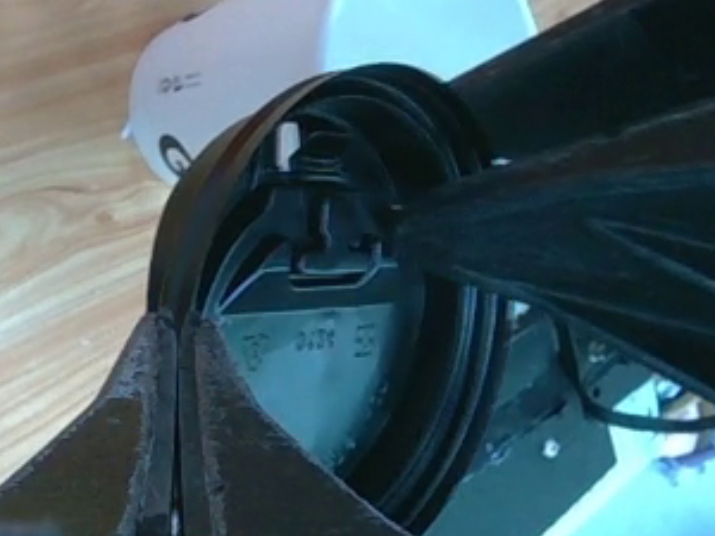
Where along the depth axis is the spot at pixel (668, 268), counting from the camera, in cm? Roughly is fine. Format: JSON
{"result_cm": 18}
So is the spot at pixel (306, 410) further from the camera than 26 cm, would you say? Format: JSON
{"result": false}
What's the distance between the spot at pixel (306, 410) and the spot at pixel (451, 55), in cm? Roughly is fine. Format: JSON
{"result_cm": 14}
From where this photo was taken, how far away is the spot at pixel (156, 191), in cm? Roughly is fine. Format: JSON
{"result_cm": 35}
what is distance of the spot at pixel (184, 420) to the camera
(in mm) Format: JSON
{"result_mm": 102}
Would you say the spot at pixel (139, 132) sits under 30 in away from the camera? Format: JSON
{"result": true}
